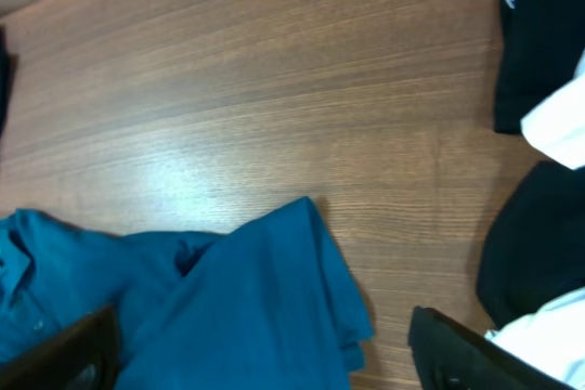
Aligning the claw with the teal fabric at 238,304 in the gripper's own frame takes 3.3 centimetres left and 16.1 centimetres down.
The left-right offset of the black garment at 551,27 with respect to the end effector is 20.7 centimetres right.
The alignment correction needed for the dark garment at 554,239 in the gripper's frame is 19.3 centimetres right and 5.7 centimetres down.
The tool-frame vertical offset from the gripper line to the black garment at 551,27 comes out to 7.6 centimetres up.
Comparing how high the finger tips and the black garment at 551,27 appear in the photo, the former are lower.
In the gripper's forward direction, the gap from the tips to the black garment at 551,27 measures 21.7 centimetres.
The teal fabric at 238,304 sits 33.1 centimetres from the camera.
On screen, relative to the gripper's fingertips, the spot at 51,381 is lower.
